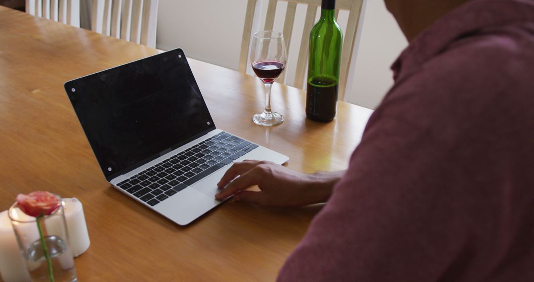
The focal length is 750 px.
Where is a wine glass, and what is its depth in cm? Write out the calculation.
Location: (267, 70)
Endpoints: (267, 125), (268, 30)
Size in the image = √((268 − 267)² + (125 − 30)²) = 95 px
Physical size ≈ 19.6 cm
Distance from the camera = focal length × physical size / size in the image = 750 × 19.6 / 95 = 154.7 cm
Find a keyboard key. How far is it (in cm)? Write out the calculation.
Location: (203, 174)
Endpoints: (185, 183), (222, 164)
Size in the image = √((222 − 185)² + (183 − 164)²) = 42 px
Physical size ≈ 7.6 cm
Distance from the camera = focal length × physical size / size in the image = 750 × 7.6 / 42 = 135.7 cm
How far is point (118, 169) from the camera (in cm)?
136.5
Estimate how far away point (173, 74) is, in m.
1.482
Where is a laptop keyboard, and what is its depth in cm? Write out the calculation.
Location: (186, 167)
Endpoints: (130, 193), (253, 143)
Size in the image = √((253 − 130)² + (193 − 143)²) = 133 px
Physical size ≈ 24.5 cm
Distance from the camera = focal length × physical size / size in the image = 750 × 24.5 / 133 = 138.2 cm
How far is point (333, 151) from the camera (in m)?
1.489
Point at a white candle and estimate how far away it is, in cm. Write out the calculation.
Location: (75, 226)
Endpoints: (71, 198), (80, 254)
Size in the image = √((80 − 71)² + (254 − 198)²) = 57 px
Physical size ≈ 9.0 cm
Distance from the camera = focal length × physical size / size in the image = 750 × 9.0 / 57 = 118.4 cm
